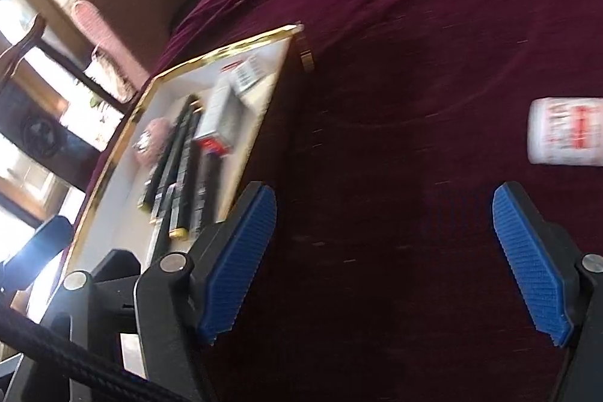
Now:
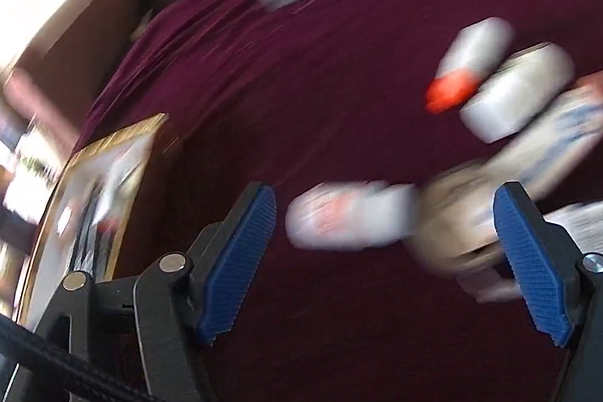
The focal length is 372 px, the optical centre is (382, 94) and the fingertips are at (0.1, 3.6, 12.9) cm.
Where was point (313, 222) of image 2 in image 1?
[553, 135]
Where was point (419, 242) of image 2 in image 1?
out of view
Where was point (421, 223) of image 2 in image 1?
out of view
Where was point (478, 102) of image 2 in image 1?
out of view
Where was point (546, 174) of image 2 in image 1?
out of view
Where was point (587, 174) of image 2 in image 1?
out of view
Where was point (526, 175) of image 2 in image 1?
out of view
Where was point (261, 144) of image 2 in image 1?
[435, 57]
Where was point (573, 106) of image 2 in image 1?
out of view
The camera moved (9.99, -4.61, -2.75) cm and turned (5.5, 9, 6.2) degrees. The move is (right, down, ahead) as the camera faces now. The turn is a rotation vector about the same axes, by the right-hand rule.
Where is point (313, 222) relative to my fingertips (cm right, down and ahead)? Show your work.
Same point in image 1: (553, 135)
Lens distortion: too large to triangulate
Depth ≈ 20.2 cm
Right of the camera ≈ -3.9 cm
Down from the camera ≈ 7.3 cm
Offset = (right, down, depth) - fingertips = (-3.9, 7.3, 20.2) - (0.1, 3.6, 12.9) = (-4.0, 3.7, 7.3) cm
Between the fingers? no
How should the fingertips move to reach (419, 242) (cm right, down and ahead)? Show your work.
Same point in image 1: out of view, so can't triangulate
Depth ≈ 18.7 cm
Right of the camera ≈ 2.0 cm
Down from the camera ≈ 7.9 cm
Offset = (right, down, depth) - fingertips = (2.0, 7.9, 18.7) - (0.1, 3.6, 12.9) = (1.9, 4.3, 5.8) cm
Between the fingers? no
